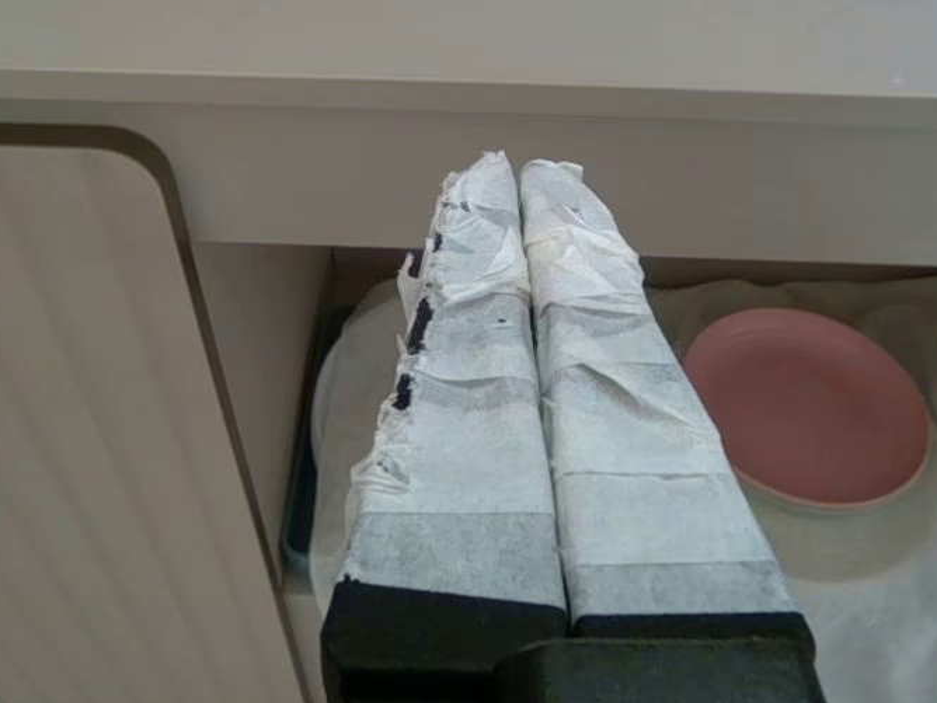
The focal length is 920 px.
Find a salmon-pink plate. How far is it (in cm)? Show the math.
Pixel: (810, 394)
Edge pixels: (768, 308), (863, 505)
Size in pixels = √((863 - 768)² + (505 - 308)²) = 219 px
Actual size ≈ 18.2 cm
Distance = focal length · actual size / size in pixels = 920 · 18.2 / 219 = 76.5 cm
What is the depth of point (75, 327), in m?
0.465
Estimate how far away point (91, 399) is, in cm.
50.7
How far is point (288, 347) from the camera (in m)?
0.692
